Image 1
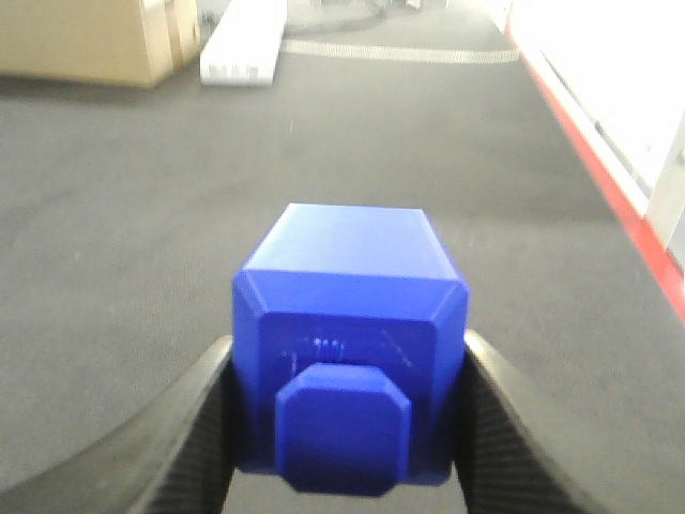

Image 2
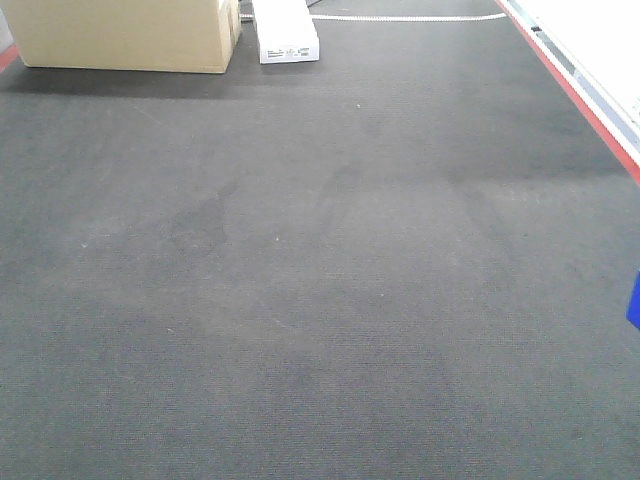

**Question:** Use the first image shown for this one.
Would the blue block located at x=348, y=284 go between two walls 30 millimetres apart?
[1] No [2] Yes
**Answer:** [1] No

